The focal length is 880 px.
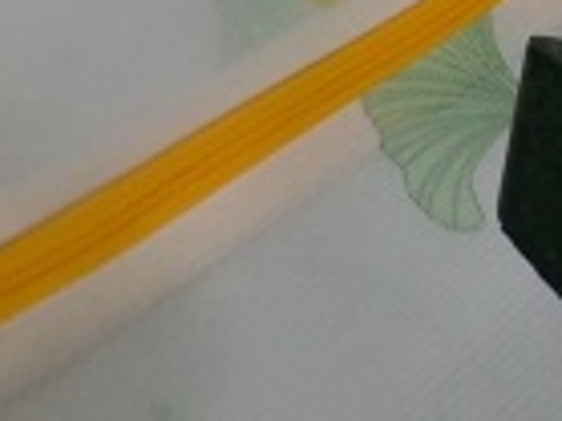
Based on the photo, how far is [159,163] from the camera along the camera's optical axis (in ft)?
0.500

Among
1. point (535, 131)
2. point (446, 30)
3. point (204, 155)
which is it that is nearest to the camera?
point (535, 131)

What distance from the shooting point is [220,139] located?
0.157m

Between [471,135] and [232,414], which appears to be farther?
[471,135]

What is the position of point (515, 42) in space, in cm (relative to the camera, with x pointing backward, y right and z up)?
(-17.7, 4.5, 3.3)

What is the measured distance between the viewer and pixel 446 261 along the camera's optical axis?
0.152 metres

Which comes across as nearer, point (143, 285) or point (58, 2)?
point (143, 285)

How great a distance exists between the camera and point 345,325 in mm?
144

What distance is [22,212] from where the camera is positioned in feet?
0.471

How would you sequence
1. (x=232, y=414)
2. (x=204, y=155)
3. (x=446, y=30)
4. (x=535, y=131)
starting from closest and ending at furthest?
(x=535, y=131)
(x=232, y=414)
(x=204, y=155)
(x=446, y=30)

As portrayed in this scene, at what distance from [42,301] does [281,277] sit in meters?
0.038

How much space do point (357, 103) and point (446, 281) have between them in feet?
0.119

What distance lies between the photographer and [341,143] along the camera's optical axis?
0.525 feet

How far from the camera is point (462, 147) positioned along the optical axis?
0.163m

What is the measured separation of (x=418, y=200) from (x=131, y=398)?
5.9cm

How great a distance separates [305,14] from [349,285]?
5.7cm

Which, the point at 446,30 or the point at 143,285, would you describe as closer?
the point at 143,285

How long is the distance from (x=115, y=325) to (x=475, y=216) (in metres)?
0.064

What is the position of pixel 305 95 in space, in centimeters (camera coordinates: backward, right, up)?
(-16.4, 0.4, 2.1)

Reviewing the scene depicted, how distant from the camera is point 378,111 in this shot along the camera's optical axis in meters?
0.164

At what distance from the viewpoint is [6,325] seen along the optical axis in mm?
134

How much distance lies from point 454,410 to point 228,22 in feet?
0.263

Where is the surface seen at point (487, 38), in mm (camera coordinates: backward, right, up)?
(-176, 39, 34)
